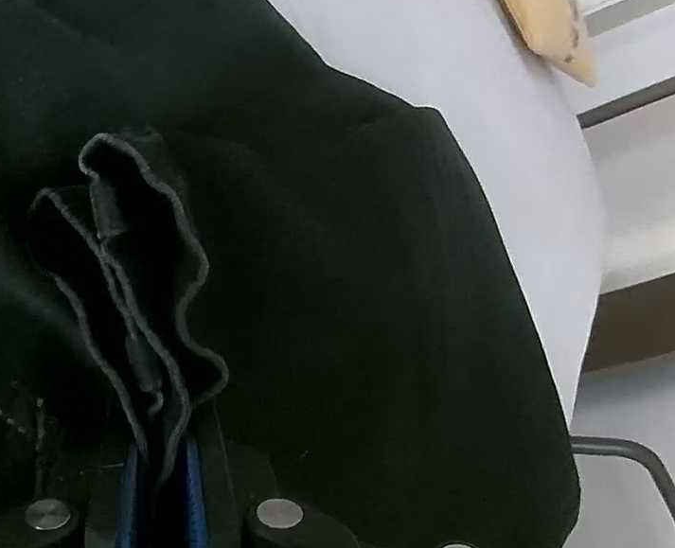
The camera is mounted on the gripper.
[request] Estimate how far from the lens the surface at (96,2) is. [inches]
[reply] 6 inches
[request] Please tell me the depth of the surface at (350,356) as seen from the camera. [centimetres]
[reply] 19 centimetres
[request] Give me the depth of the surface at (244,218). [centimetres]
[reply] 17 centimetres
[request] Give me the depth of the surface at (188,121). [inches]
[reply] 7 inches
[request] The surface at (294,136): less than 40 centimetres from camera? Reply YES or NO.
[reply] YES
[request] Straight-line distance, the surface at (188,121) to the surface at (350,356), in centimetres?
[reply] 9 centimetres
